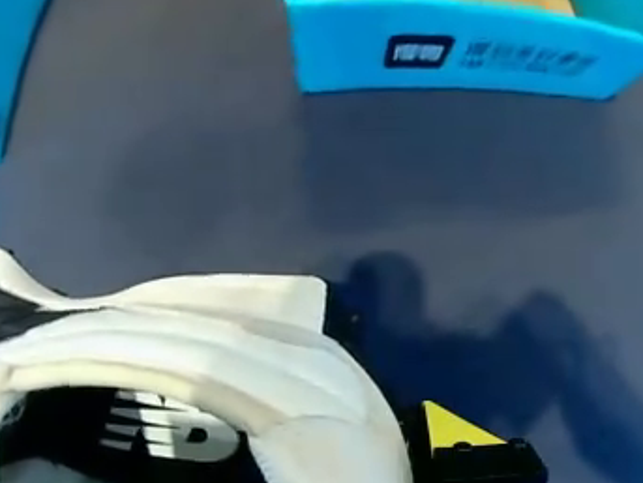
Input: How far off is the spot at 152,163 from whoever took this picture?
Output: I'd say 14.8 inches.
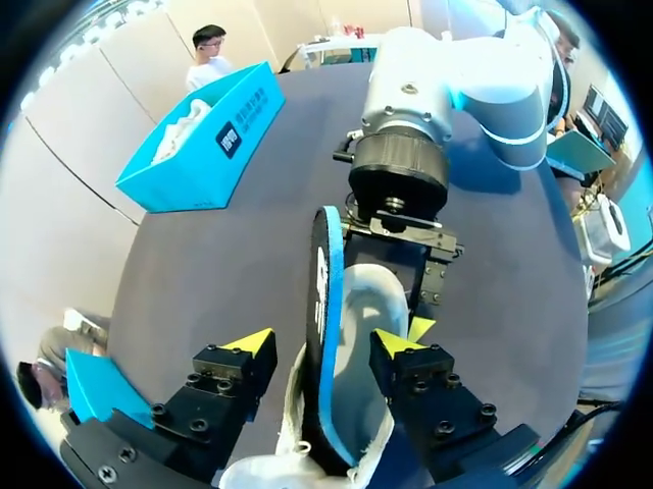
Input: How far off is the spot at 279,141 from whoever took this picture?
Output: I'd say 15.6 inches.
